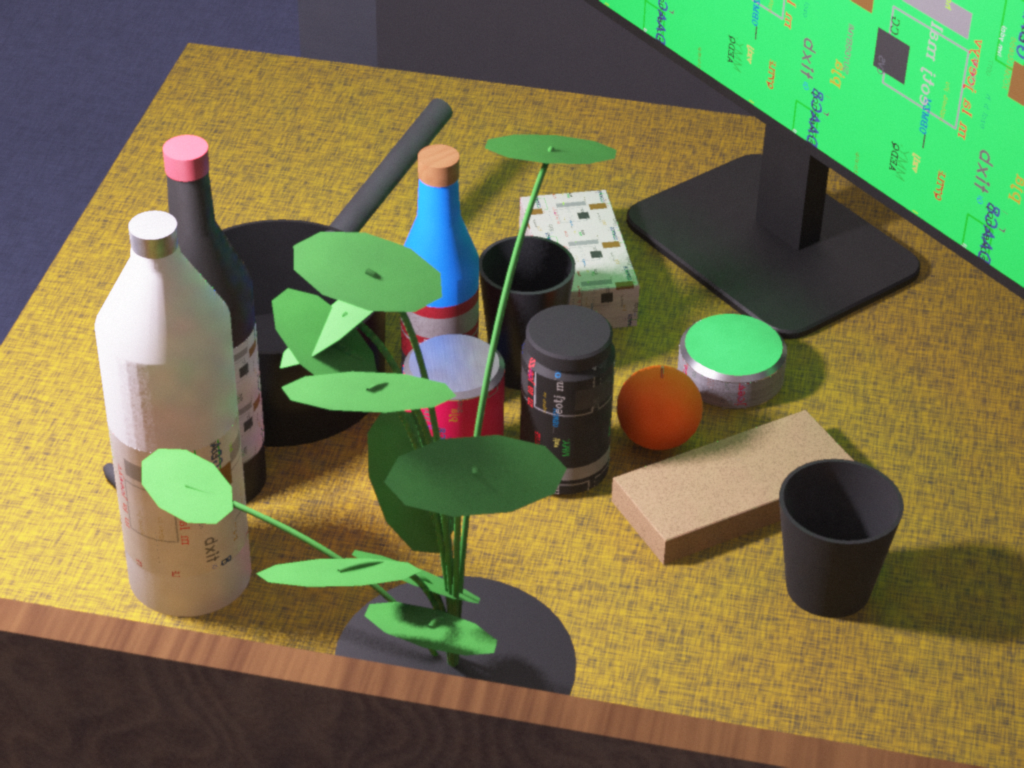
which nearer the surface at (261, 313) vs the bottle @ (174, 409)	bottle @ (174, 409)
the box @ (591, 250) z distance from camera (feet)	6.1
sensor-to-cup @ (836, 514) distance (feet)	5.3
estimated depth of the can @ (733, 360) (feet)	5.8
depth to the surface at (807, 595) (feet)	5.2
